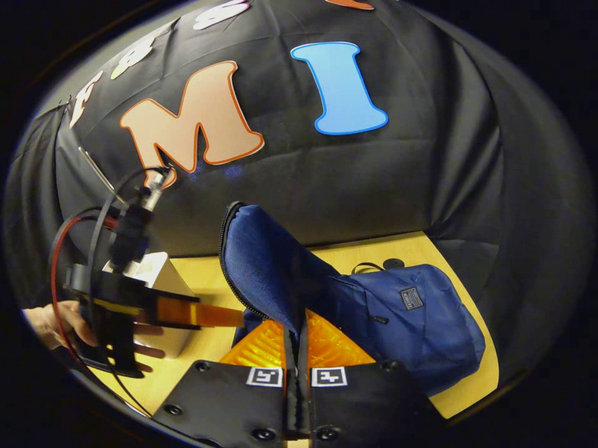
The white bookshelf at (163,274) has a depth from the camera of 33.0 centimetres.
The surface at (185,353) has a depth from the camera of 27.8 centimetres.
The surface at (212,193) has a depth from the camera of 45.7 centimetres.
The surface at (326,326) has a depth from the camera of 11.1 centimetres.
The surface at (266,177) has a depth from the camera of 42.0 centimetres.
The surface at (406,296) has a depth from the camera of 27.5 centimetres.
